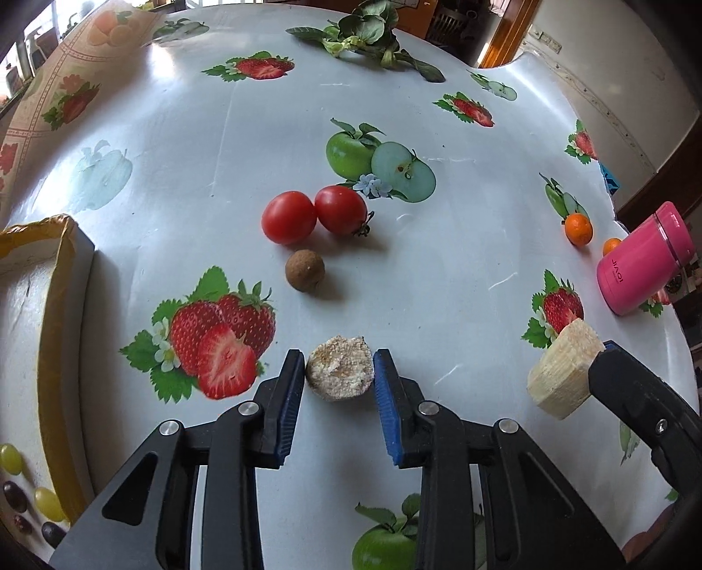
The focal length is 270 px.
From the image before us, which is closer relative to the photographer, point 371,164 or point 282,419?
point 282,419

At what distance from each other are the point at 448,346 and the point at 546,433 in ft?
0.34

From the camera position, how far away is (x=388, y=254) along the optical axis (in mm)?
167

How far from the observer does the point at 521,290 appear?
169 millimetres

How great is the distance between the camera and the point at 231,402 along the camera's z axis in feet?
0.39

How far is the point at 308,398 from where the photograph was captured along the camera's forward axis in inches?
4.97

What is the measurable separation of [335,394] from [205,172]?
171 millimetres

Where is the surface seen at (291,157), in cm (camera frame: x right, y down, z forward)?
(-3.4, -9.6, 18.1)

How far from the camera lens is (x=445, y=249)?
0.17m

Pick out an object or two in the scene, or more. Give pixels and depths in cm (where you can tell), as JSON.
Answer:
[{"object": "brown longan-like ball", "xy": [304, 270], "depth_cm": 13.6}, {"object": "box", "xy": [56, 306]}]

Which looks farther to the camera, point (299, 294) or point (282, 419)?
point (299, 294)

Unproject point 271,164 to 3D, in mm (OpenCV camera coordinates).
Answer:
(-48, -89, 177)

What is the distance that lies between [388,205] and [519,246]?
0.387 feet

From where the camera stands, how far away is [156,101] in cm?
17.2

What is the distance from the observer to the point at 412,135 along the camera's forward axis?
0.21m

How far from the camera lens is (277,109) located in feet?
0.62

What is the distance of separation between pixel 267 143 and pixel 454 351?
0.19 metres

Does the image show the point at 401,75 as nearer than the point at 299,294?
No
